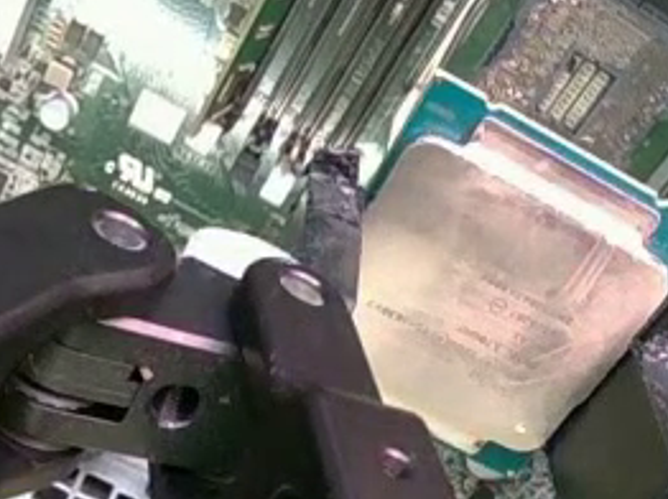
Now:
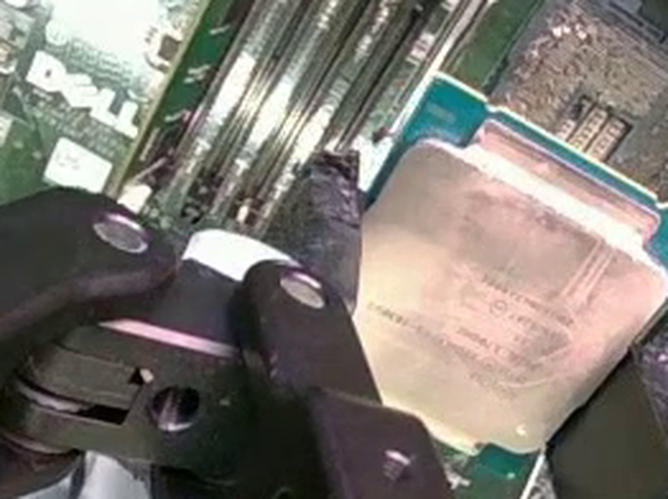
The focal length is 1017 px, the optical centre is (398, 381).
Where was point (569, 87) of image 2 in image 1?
[564, 45]
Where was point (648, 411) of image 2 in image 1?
on the gripper
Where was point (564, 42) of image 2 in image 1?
[560, 7]
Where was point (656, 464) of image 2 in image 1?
on the gripper
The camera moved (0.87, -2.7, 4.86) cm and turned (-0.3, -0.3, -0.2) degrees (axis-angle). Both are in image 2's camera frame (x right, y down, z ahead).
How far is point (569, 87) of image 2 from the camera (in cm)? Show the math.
Match in image 1: (564, 45)
Lens distortion: small
Without the rotation = (564, 45) rotated by (0.3, 0.3, 0.2) degrees = (571, 39)
Disparity in y = 39 - 87 = -48 px
Pixels from centre = 39 - 381 = -342 px
Depth = (focal length × move down - pixels from centre × move ahead) / disparity = (1017 × (-2.7) - (-342) × 4.86) / (-48) = (-2745.9 - (-1662.12)) / (-48) = -1083.78 / (-48) = 22.6 cm
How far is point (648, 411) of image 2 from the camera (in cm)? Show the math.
Match in image 1: it moves with the camera, so can't triangulate
Depth ≈ 13.9 cm
